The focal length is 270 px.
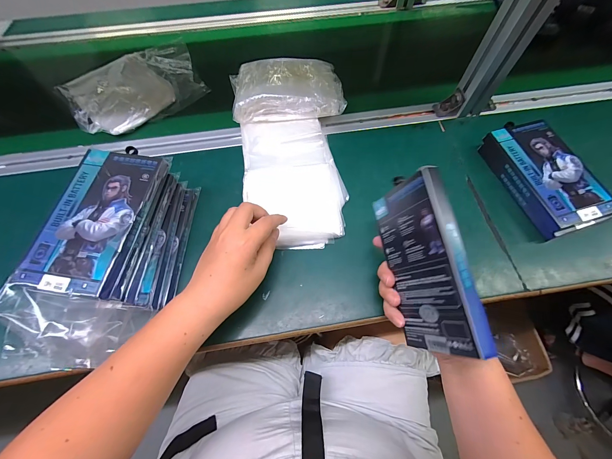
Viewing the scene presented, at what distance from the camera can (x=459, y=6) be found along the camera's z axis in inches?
23.67

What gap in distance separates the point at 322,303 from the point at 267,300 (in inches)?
2.69

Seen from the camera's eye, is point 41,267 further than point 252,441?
No

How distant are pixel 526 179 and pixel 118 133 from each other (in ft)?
2.02

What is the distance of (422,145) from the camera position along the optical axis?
1.418 feet

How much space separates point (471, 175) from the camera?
40.9cm

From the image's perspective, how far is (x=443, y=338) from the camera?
0.24 m

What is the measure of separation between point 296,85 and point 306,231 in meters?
0.24

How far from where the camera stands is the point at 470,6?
1.951 ft

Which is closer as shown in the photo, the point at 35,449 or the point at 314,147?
the point at 35,449

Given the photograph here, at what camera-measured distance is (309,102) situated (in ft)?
1.36

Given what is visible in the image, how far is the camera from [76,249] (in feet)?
0.89

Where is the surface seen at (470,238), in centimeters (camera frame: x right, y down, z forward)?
(22.5, 1.2, 36.8)

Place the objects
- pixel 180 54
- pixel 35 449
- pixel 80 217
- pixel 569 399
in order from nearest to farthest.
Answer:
pixel 35 449 → pixel 80 217 → pixel 180 54 → pixel 569 399

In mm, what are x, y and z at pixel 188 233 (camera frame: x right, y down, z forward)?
(-159, 5, 365)

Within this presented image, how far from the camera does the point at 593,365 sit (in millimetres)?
803

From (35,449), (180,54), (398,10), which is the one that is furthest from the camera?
(398,10)

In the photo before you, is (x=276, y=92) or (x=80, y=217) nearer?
(x=80, y=217)

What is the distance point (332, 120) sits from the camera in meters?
0.47

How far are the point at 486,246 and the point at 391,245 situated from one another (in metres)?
0.16

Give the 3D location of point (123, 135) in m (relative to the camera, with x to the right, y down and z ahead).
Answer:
(-0.305, -0.156, 0.448)

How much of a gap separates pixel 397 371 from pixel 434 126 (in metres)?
0.40

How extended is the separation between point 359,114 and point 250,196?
25.3cm
